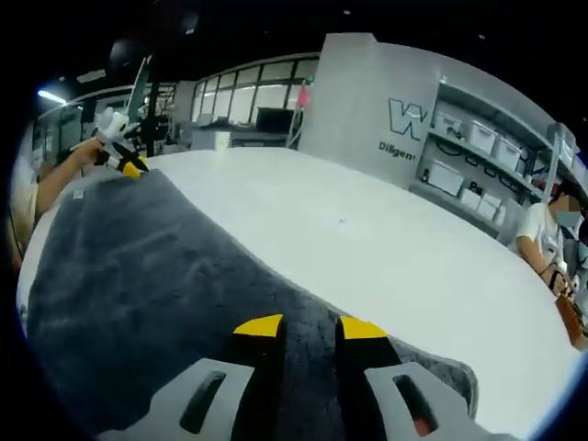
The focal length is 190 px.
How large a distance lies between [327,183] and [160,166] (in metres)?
0.519

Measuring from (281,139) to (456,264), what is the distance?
2.862m

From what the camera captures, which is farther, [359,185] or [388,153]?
[388,153]

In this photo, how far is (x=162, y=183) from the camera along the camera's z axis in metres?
0.325

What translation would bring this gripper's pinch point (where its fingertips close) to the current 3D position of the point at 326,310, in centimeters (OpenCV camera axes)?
(0.8, 1.5, 3.1)

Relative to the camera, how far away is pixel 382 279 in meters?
0.223

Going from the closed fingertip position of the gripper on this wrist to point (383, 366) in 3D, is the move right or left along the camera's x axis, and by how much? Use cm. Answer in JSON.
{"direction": "right", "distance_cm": 2.0}

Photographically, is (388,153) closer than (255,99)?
Yes

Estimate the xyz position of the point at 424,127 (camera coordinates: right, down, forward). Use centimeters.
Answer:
(146.5, -125.3, 182.4)

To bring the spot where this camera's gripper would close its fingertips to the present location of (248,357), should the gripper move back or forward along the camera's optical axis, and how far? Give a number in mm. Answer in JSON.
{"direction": "back", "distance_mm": 60}

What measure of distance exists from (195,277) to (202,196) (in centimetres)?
21.9

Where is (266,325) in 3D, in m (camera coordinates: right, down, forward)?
(-0.020, 0.052, 0.094)

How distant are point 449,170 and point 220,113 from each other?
17.931 feet

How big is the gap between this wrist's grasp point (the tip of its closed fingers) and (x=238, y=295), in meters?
0.072

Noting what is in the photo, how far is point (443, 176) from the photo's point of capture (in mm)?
1602

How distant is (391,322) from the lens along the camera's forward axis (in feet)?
0.540

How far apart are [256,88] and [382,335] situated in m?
4.856

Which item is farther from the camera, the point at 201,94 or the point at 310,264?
the point at 201,94

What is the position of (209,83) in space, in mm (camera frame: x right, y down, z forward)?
(-2987, -4606, 4297)

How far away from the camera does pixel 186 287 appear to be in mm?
143

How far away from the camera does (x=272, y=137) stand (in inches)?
99.20

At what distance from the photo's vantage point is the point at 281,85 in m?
3.176

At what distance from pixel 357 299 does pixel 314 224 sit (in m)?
0.154

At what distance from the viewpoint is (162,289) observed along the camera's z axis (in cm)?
13.1

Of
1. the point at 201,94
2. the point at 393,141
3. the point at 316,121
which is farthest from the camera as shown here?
the point at 201,94

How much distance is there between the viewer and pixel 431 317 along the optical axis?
0.569 ft

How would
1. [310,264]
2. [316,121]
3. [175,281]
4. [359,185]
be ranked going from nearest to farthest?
[175,281], [310,264], [359,185], [316,121]
